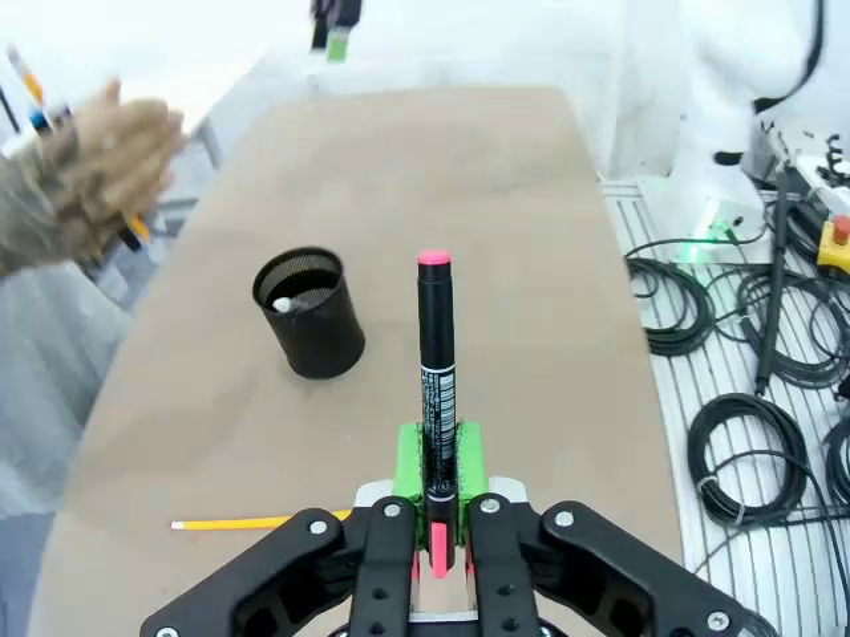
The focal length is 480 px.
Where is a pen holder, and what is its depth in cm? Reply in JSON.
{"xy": [314, 324], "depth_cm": 39.1}
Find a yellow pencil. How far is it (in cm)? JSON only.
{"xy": [231, 527], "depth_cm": 36.0}
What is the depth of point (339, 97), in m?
0.858
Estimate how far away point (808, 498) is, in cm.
41.2
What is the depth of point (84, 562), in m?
0.339
